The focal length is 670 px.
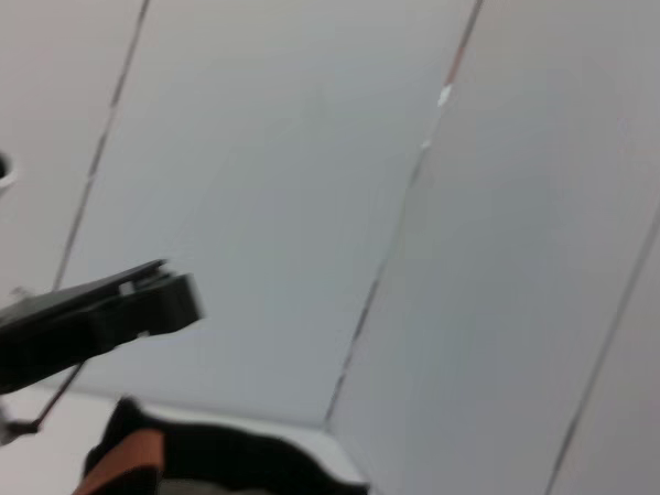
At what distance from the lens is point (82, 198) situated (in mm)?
784

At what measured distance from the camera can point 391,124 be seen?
0.89m

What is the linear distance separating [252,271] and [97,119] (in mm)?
264

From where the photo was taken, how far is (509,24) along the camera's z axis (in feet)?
2.70

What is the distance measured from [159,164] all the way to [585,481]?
0.57 m

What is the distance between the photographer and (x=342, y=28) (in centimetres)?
83.6

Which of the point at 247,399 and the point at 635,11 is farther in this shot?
the point at 247,399

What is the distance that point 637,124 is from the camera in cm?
61.3

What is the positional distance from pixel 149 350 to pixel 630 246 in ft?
1.88

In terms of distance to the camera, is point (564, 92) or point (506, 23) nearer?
point (564, 92)

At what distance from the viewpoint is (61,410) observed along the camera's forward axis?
766 mm

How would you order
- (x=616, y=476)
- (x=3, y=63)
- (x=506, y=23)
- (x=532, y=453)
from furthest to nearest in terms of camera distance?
(x=506, y=23), (x=3, y=63), (x=532, y=453), (x=616, y=476)

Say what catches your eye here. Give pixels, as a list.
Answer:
- bag (219, 466)

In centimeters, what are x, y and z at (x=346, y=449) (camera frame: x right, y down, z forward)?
(2.3, 27.5, 91.4)

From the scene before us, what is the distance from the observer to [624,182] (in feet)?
2.00

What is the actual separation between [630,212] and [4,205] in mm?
651

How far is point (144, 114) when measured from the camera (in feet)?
2.57

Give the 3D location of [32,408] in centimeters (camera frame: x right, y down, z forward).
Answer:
(-32.6, 17.7, 74.7)
